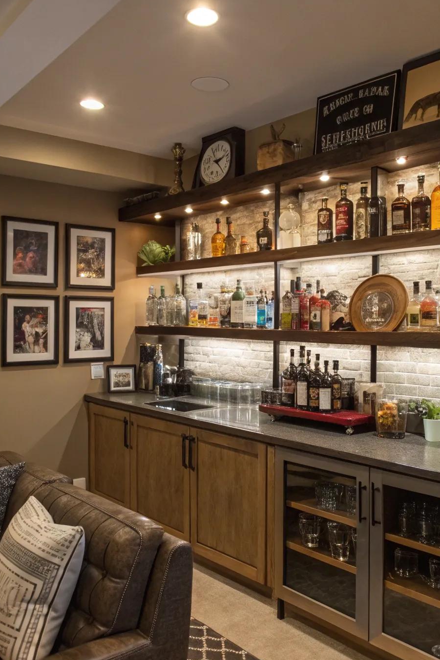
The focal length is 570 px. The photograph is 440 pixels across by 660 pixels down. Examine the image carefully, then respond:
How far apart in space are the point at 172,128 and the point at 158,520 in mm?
2602

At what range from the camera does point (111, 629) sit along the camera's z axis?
161cm

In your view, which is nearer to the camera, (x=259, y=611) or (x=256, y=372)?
(x=259, y=611)

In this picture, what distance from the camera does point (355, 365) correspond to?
10.9 ft

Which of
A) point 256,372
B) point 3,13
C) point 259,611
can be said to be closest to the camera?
point 3,13

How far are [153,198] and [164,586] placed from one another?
3374mm

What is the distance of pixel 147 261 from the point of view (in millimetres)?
4690

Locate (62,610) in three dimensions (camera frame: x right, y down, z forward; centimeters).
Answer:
(-45, 80, 163)

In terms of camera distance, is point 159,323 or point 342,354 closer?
point 342,354

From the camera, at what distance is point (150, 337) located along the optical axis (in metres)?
4.88

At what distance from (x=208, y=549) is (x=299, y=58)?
8.88 feet

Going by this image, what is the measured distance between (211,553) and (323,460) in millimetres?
1095

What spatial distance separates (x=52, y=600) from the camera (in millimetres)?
1617

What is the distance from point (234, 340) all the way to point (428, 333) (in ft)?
5.85

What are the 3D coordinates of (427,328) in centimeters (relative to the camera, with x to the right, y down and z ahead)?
(101, -1, 277)

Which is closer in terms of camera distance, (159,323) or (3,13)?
(3,13)

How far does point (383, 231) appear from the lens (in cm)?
303

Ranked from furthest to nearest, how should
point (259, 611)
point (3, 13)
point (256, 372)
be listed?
1. point (256, 372)
2. point (259, 611)
3. point (3, 13)

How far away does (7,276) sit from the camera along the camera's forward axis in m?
4.11

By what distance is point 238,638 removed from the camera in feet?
8.89

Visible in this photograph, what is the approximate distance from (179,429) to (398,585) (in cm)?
160

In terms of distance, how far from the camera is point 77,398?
177 inches

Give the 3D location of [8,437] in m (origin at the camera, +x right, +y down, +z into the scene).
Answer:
(-1.53, 0.77, 4.14)
